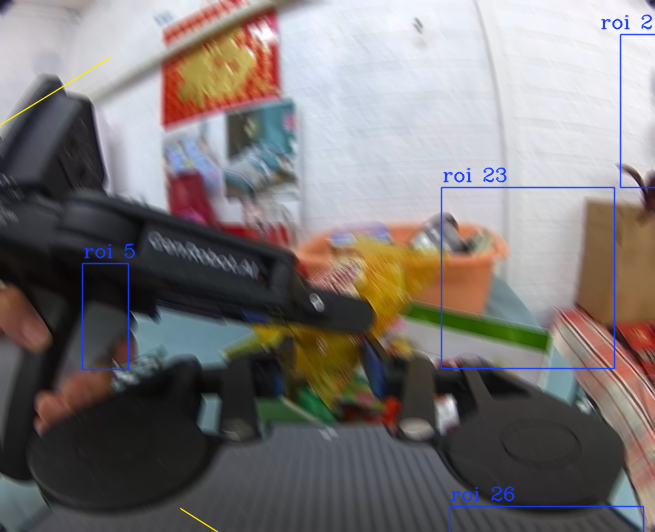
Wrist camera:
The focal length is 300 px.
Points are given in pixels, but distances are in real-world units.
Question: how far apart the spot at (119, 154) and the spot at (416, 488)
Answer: Best guess: 1056 millimetres.

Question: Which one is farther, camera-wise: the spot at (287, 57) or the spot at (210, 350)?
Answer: The spot at (287, 57) is the more distant one.

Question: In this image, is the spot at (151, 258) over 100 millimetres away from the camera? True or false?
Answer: false

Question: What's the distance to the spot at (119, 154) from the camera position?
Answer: Looks like 753 millimetres.

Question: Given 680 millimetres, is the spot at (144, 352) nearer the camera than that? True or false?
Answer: true

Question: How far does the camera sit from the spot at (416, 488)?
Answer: Close to 40 millimetres.

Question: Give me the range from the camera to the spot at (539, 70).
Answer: Roughly 442 millimetres from the viewpoint.

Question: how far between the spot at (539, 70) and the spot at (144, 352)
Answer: Roughly 945 millimetres in a straight line.

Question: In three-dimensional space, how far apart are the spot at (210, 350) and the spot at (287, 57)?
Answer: Close to 620 millimetres.

